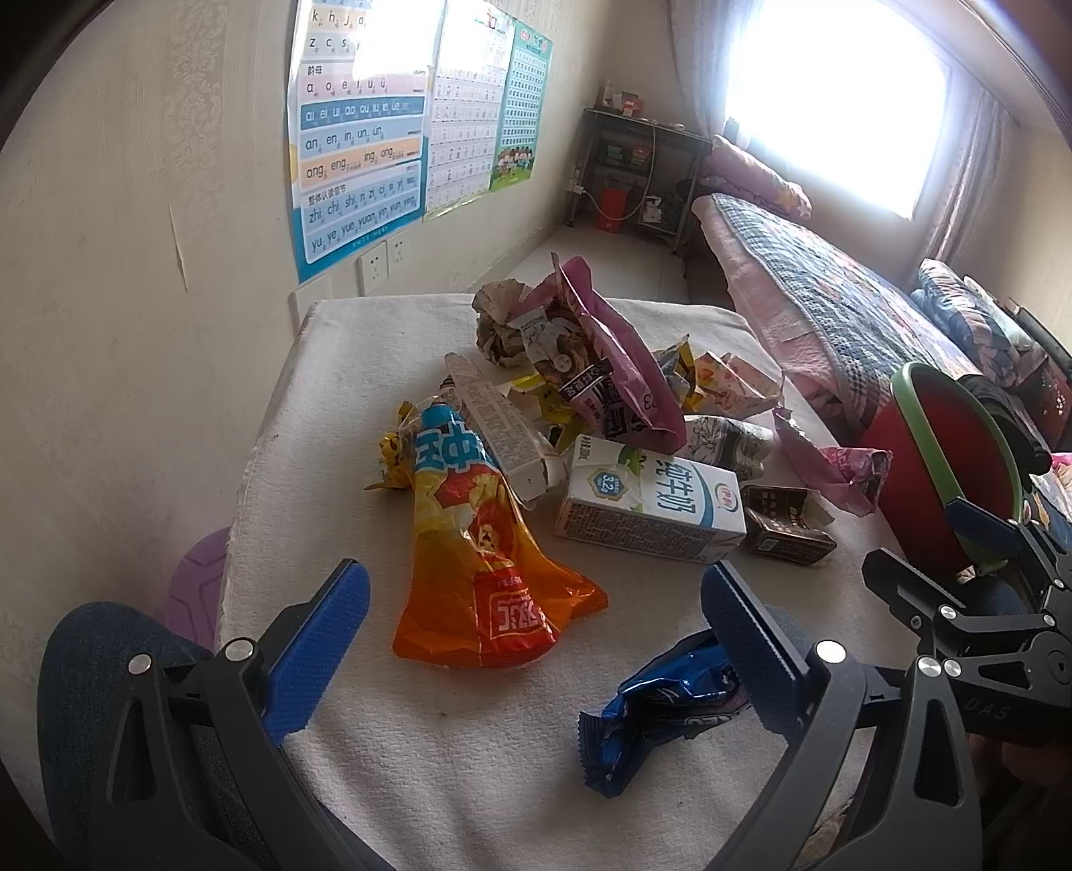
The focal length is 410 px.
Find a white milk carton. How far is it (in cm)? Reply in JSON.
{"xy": [650, 503], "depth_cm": 22.2}
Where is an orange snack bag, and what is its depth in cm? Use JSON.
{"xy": [476, 550], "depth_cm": 18.3}
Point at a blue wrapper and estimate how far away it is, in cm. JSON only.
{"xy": [664, 711], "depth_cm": 15.5}
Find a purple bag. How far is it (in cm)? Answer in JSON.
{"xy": [617, 356], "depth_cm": 24.8}
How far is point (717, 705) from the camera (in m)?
0.142
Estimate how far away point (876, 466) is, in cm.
22.8
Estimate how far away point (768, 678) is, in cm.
6.6
